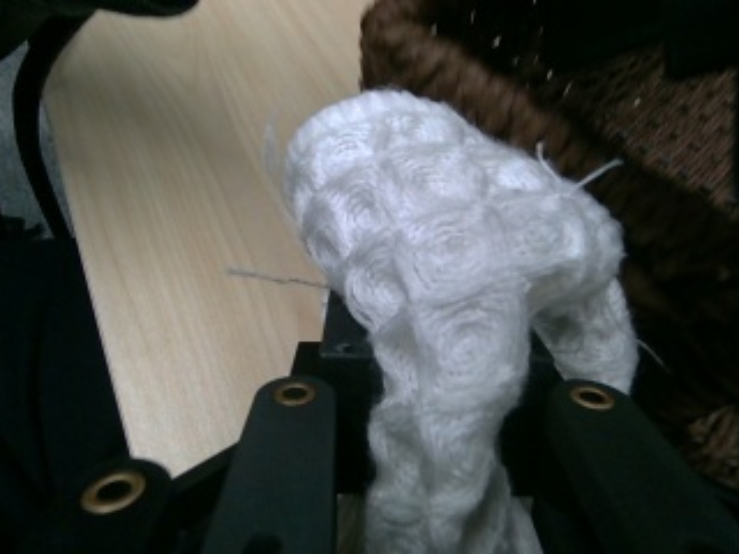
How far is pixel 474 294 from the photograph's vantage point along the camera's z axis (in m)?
0.067

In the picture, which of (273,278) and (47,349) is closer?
(273,278)

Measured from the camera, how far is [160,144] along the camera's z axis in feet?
0.763

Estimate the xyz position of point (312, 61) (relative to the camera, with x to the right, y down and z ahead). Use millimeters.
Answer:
(-32, -122, 282)

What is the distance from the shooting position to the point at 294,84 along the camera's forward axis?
0.879ft

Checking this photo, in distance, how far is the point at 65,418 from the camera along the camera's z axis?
0.242 m

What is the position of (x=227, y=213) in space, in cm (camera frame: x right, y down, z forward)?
(-6.1, -2.7, 21.4)

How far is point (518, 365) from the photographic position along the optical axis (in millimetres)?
69

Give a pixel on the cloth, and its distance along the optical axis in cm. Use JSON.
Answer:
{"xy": [453, 252], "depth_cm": 6.7}

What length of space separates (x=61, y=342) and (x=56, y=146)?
97mm

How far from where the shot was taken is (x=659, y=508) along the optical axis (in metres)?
0.051

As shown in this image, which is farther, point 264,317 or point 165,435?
point 264,317

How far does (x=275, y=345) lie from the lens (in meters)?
0.184

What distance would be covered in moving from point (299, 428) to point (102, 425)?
0.224 metres

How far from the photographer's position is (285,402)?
7.0 centimetres

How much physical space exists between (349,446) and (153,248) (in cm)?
15.2

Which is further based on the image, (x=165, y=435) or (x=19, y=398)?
(x=19, y=398)
